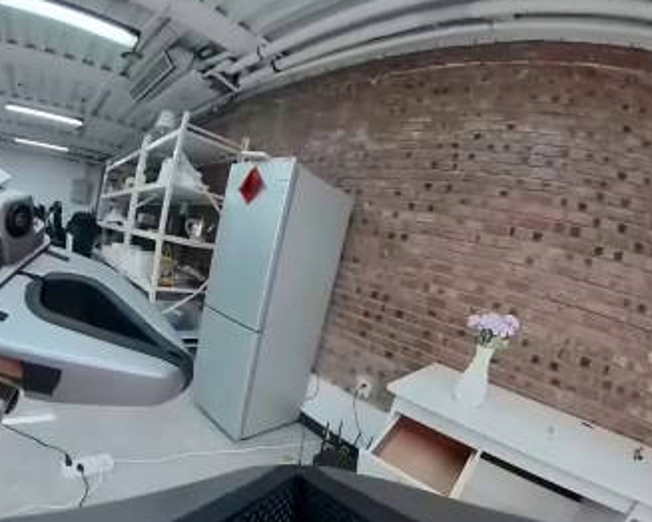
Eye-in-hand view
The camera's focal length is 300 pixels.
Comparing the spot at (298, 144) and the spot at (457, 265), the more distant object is the spot at (298, 144).
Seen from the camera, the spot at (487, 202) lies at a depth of 1.45 m.
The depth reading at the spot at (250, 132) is 2.82 m.
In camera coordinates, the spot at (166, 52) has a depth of 2.49 m.
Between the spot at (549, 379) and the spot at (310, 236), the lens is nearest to the spot at (549, 379).
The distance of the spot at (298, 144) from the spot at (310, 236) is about 1.09 m.
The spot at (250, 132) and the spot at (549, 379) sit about 2.97 m from each other.
